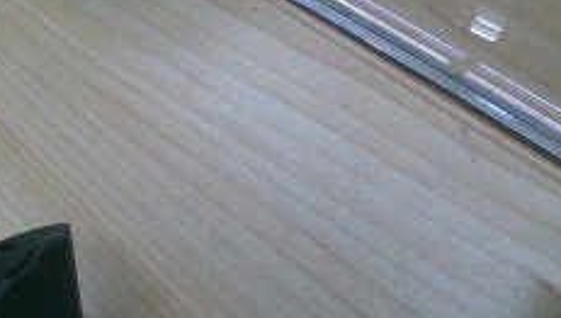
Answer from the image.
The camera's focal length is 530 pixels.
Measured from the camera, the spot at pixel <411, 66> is 13cm away.
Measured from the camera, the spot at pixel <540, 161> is 12cm away.
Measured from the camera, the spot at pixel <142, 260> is 11cm away.
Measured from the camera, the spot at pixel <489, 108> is 13cm away.
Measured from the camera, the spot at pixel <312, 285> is 10cm away.
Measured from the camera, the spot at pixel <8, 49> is 14cm away.
